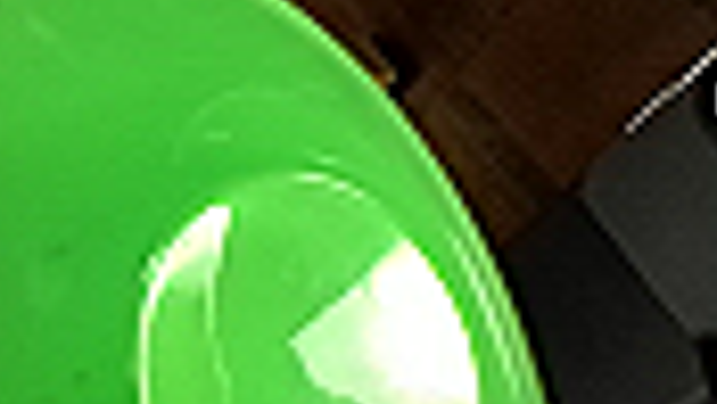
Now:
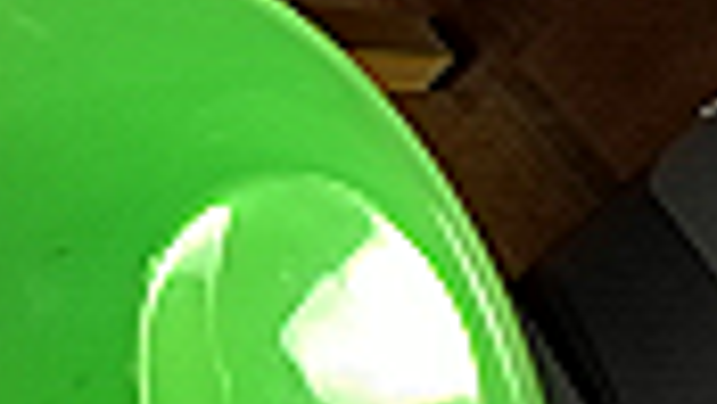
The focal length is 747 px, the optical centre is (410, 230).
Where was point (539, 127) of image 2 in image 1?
[481, 141]
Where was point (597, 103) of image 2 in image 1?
[535, 116]
